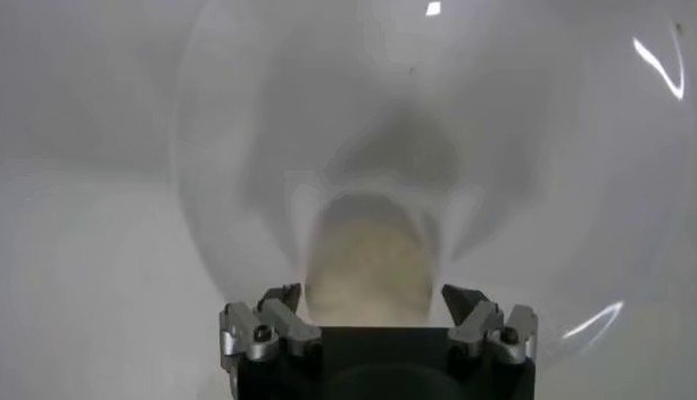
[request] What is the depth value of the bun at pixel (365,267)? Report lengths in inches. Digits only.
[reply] 9.6
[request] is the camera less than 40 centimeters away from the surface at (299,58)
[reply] Yes
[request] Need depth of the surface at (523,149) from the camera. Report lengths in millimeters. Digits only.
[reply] 251
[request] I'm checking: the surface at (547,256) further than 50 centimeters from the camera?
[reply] No
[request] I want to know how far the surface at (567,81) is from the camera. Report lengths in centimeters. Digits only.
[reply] 24.7
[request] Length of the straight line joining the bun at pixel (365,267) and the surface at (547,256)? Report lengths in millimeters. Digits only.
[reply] 127
